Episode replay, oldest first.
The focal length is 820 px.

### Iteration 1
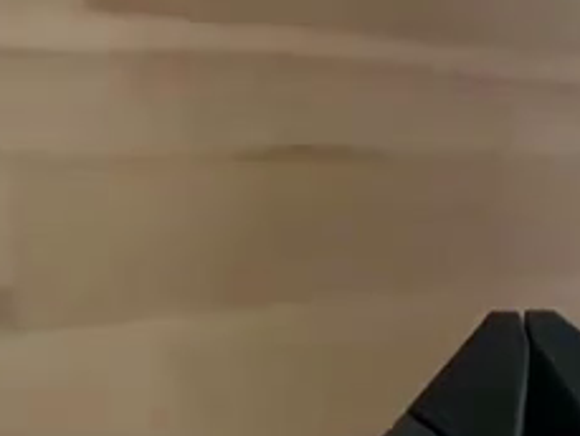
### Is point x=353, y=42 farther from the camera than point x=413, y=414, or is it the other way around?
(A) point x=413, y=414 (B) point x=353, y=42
B

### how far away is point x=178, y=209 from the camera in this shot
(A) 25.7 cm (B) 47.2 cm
A

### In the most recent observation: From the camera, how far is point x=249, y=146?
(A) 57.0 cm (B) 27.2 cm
B

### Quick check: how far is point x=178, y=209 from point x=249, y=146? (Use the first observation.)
3.2 cm


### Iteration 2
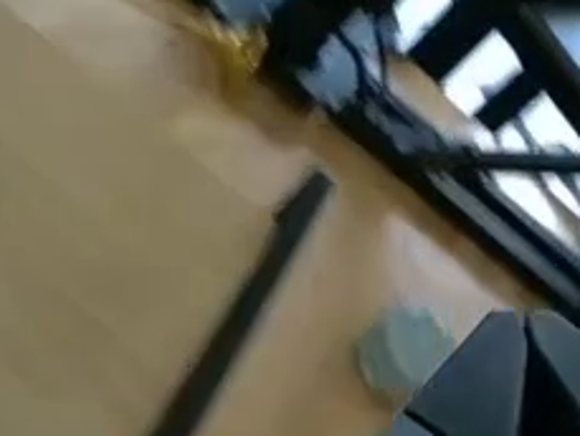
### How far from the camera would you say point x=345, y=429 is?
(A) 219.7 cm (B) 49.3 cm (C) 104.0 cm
B

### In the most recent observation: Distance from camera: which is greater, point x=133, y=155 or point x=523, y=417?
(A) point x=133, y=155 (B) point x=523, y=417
A

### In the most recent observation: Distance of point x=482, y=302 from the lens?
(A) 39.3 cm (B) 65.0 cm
B

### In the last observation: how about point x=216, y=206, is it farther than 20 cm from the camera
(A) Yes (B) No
A

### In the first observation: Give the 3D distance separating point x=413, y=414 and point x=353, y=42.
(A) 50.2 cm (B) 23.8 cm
B

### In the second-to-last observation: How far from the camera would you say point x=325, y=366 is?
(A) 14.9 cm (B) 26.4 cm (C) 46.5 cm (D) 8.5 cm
B

